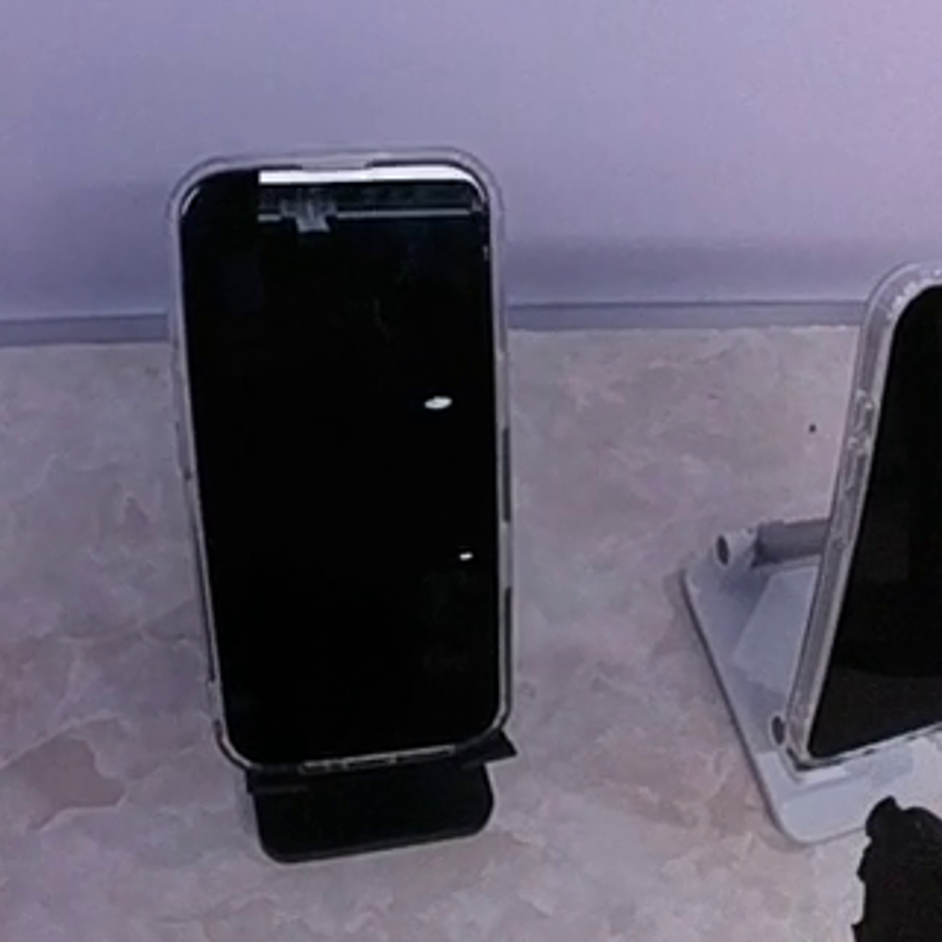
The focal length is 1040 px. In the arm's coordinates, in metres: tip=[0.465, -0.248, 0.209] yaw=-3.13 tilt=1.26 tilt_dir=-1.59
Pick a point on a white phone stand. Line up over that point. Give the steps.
White phone stand: at (749, 582)
Spot straight below the gripper: below the image
Offset right in the image ~ 0.135 m
Offset up in the image ~ 0.165 m
Image right, in the arm's axes = (cos(yaw), sin(yaw)) = (cos(-3.13), sin(-3.13)) = (-1.000, -0.012)
Image up, in the arm's axes = (-sin(yaw), cos(yaw)) = (0.012, -1.000)
Move = offset right * image right + offset up * image up = 0.135 * (-1.000, -0.012) + 0.165 * (0.012, -1.000) = (-0.133, -0.167) m
Target = tip + move = (0.465, -0.248) + (-0.133, -0.167) = (0.332, -0.415) m
Distance to move = sqrt((-0.133)**2 + (-0.167)**2) = 0.213 m
Already lined up (within 0.02 m)? 0.213 >= 0.02, so no
